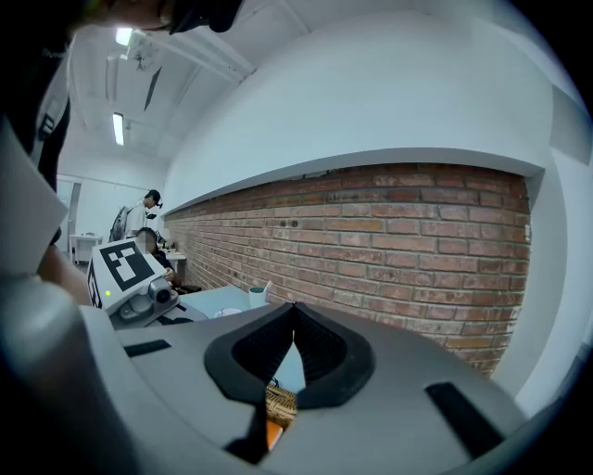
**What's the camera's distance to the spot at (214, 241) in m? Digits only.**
1.086

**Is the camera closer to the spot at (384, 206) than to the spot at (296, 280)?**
yes

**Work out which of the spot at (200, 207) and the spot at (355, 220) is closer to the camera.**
spot at (355, 220)

